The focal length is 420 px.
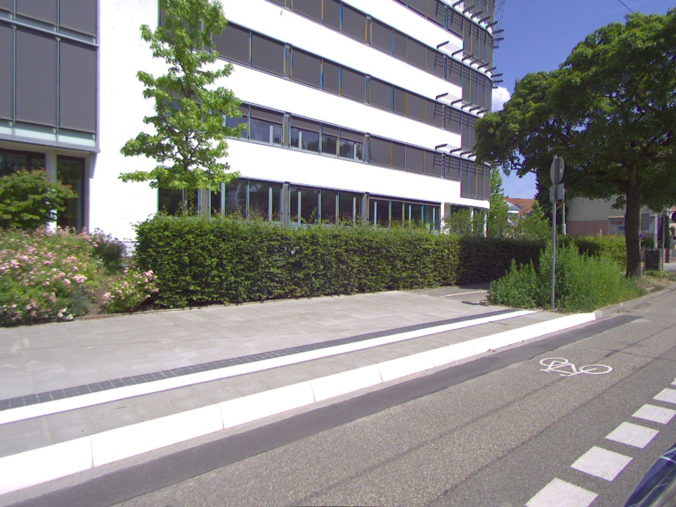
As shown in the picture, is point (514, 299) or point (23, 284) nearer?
point (23, 284)

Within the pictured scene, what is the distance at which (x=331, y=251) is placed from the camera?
10813 mm

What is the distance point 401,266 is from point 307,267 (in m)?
3.52

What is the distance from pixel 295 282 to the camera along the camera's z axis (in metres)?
11.1

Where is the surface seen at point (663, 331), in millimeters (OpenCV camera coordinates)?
(5865, 1345, 7601)

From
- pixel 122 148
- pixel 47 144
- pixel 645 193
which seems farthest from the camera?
pixel 645 193

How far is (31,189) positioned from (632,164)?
19.5 meters

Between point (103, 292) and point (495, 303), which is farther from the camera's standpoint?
point (495, 303)

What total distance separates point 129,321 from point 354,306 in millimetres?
4380

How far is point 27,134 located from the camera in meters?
12.7

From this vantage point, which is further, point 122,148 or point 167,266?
point 122,148

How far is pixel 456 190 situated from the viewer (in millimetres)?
27966

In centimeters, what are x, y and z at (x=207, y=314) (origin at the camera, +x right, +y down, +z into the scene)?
(-245, 110, 791)

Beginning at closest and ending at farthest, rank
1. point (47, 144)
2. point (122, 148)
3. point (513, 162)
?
point (122, 148), point (47, 144), point (513, 162)

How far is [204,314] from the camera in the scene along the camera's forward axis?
7899mm

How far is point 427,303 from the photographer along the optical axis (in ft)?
32.5

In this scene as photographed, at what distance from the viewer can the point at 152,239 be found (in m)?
8.03

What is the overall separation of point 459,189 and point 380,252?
1821 centimetres

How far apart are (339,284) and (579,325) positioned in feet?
18.2

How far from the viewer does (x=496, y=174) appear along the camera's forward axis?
35.5m

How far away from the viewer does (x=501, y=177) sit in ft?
117

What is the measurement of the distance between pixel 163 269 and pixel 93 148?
8165 mm

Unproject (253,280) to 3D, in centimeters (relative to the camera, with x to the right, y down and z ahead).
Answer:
(-190, 59, 951)
